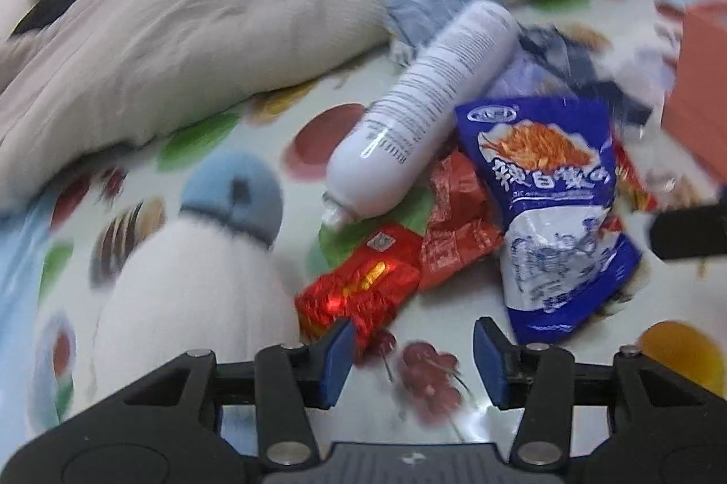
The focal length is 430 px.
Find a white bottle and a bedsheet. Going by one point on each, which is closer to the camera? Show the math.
White bottle: pixel (433, 110), depth ~ 29.4 cm
Bedsheet: pixel (672, 354), depth ~ 21.2 cm
Depths: 21.2 < 29.4
Closer to the camera: bedsheet
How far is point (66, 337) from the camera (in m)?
0.284
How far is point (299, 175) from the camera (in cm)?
35.7
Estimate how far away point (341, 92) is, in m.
0.428
